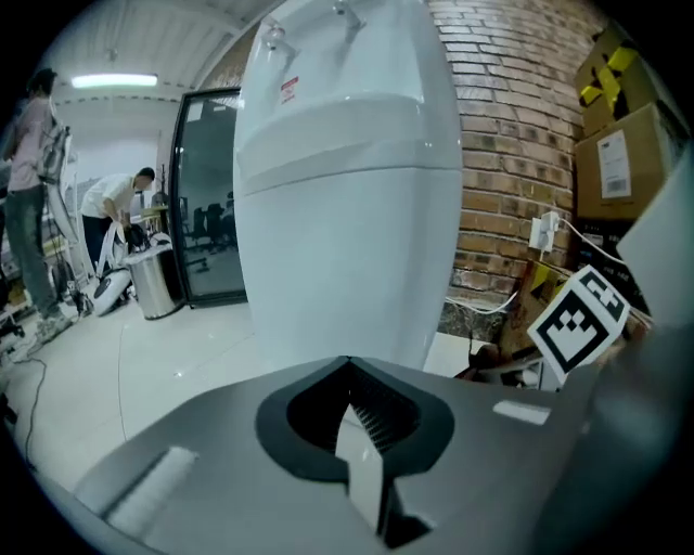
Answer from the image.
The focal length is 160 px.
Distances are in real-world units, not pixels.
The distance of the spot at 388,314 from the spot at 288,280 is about 0.124 m.
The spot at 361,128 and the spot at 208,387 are 0.548 m apart.
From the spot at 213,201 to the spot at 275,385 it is 0.797 m.
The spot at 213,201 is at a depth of 0.544 m.
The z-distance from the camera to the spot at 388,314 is 0.148 m.
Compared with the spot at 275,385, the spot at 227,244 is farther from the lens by 0.551 m.
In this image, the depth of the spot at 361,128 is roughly 0.106 m.
